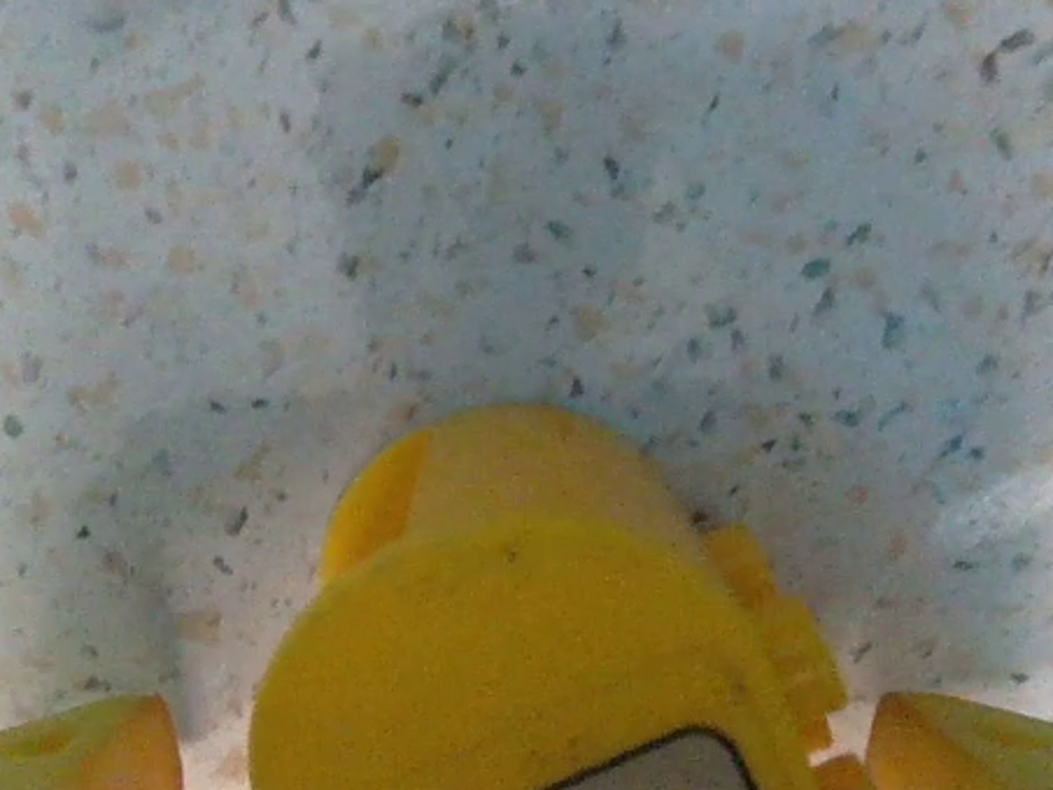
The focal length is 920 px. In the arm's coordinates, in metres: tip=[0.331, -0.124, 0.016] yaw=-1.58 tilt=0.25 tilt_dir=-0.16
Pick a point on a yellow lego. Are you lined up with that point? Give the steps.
Yellow lego: at (541, 707)
Going straight down, the gripper lands at: (520, 742)
Offset right in the picture ≈ 0.001 m
Offset up in the picture ≈ 0.019 m
Picture right, in the arm's axes = (cos(yaw), sin(yaw)) = (cos(-1.58), sin(-1.58)) = (-0.009, -1.000)
Picture up, in the arm's axes = (-sin(yaw), cos(yaw)) = (1.000, -0.009)
Move = offset right × picture right + offset up × picture up = 0.001 × (-0.009, -1.000) + 0.019 × (1.000, -0.009) = (0.019, -0.001) m
Target = tip + move = (0.331, -0.124) + (0.019, -0.001) = (0.350, -0.125) m
Length of the move = √(0.019² + (-0.001)²) = 0.019 m
Lined up (within 0.02 m)? 0.019 < 0.02, so yes
